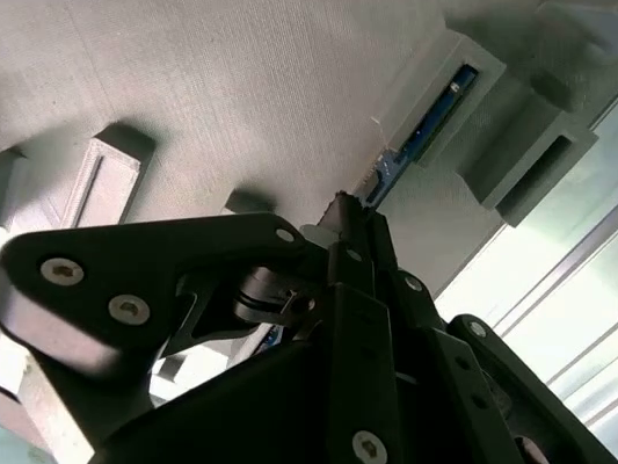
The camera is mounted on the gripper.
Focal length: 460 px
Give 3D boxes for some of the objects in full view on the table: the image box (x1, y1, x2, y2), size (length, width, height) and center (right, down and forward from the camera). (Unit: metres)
- gray rectangular plastic block: [372, 21, 506, 165], [0.033, 0.020, 0.028], [0.035, -0.042, 0.137] m
- gray rectangular plastic block: [463, 94, 597, 226], [0.033, 0.017, 0.028], [0.066, -0.025, 0.145] m

